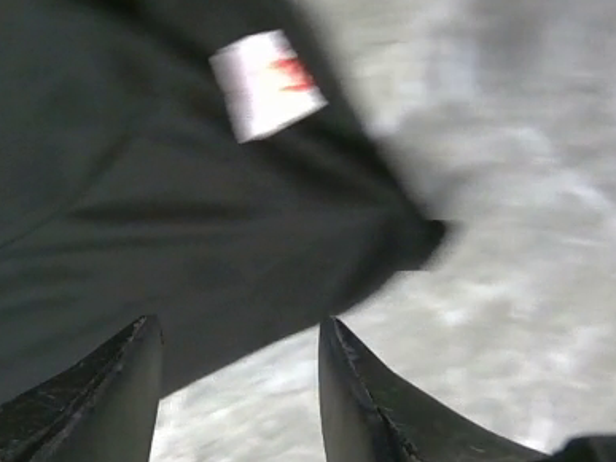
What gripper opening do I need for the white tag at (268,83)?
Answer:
About 1.2in
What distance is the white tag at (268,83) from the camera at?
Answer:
About 8.5in
